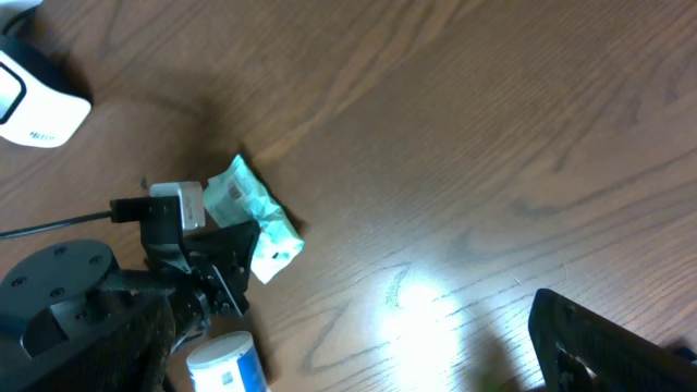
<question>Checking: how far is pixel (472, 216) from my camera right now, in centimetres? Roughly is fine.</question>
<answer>Roughly 37 centimetres.</answer>
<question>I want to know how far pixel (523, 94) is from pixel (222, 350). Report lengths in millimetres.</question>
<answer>Roughly 422 millimetres.</answer>
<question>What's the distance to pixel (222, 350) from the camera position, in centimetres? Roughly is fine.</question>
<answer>Roughly 40 centimetres.</answer>
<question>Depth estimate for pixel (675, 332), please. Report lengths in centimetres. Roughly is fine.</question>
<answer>Roughly 34 centimetres.</answer>
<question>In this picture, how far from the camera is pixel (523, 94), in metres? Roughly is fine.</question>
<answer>Roughly 0.34 metres.</answer>
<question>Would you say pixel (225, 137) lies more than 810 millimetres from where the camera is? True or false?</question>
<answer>False.</answer>
